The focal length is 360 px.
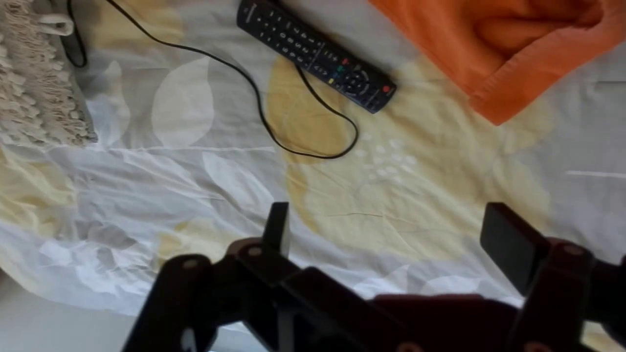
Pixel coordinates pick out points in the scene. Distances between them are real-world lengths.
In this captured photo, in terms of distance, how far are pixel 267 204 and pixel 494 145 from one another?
1.284 feet

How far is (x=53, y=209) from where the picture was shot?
0.84m

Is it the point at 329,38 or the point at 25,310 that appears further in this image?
the point at 25,310

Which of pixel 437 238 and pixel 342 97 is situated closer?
pixel 342 97

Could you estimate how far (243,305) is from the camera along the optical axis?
116 mm

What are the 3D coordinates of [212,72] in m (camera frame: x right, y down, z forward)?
(-0.145, -0.148, 0.502)

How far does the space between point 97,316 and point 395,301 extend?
150.6cm

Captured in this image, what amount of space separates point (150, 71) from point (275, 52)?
0.646 feet

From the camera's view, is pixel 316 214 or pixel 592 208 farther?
pixel 316 214

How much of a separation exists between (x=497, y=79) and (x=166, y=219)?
67.3cm

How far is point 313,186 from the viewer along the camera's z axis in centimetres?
61.6

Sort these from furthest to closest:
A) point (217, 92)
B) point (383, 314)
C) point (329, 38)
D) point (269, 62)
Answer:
point (217, 92) → point (269, 62) → point (329, 38) → point (383, 314)

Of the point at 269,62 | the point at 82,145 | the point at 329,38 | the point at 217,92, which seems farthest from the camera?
the point at 82,145

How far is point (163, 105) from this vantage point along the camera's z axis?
1.846 feet

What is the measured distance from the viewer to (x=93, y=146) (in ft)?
2.17

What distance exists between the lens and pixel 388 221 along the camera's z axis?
0.63 m

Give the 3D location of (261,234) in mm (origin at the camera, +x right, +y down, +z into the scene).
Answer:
(-110, 115, 725)

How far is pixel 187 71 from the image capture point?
50.9cm

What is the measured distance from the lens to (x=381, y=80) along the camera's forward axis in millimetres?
444

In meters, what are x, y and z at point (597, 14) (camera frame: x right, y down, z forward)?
(0.249, -0.143, 0.317)

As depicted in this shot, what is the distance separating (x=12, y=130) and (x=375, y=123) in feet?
1.67

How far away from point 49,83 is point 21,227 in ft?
2.02

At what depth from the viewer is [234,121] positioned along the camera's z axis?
55.6 centimetres
